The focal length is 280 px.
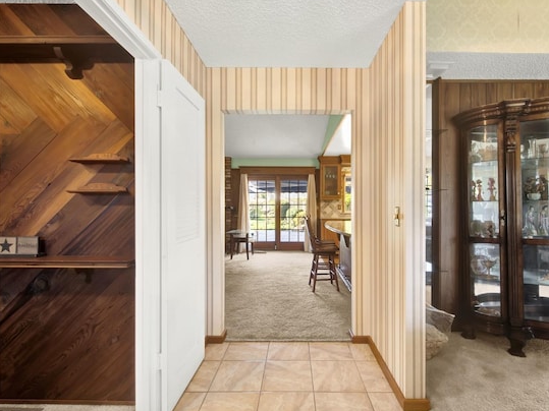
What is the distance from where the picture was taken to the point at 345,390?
6.19 feet

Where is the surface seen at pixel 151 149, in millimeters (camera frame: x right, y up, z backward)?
(-708, 326, -1670)

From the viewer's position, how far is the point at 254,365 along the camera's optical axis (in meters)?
2.23

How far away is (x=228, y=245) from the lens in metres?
7.86

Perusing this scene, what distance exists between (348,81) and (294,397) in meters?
2.59

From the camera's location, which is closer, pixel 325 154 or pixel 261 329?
pixel 261 329

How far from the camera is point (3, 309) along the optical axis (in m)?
1.89

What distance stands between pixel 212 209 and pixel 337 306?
2.00m

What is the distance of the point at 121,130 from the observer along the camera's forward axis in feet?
6.24

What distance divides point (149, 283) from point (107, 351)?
638mm

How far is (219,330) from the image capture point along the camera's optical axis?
2.62 m

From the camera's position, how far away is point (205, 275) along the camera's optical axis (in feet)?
8.03

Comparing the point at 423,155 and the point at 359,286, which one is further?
the point at 359,286

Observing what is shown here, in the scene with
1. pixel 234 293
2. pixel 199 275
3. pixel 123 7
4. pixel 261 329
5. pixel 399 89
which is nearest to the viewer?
pixel 123 7

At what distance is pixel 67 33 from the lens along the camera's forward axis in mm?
1872

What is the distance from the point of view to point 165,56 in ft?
6.11

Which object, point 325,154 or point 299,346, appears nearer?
point 299,346

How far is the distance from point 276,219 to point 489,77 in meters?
6.04

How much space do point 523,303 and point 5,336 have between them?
3.87m

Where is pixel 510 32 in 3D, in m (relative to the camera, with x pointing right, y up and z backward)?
(2.06, 1.51, -2.32)

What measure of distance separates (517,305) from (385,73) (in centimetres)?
224

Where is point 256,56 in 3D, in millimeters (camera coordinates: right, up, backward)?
(-149, 1269, -2408)

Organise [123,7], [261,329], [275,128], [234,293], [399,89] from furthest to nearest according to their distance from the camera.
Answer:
[275,128] → [234,293] → [261,329] → [399,89] → [123,7]
